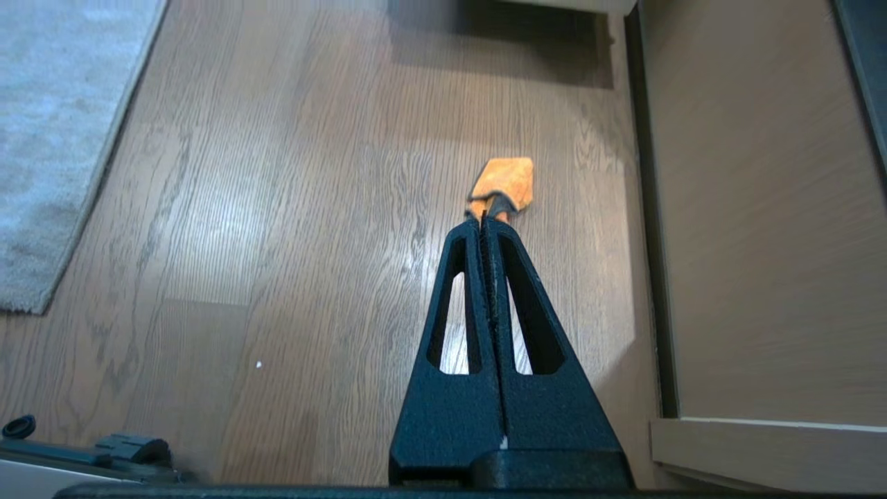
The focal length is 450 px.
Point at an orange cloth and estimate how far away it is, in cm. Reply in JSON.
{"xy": [506, 175], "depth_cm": 76.3}
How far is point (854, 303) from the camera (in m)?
0.387
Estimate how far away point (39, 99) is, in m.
0.741
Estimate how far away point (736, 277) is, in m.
0.530
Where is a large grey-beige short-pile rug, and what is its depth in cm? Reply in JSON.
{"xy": [75, 42], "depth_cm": 78.6}
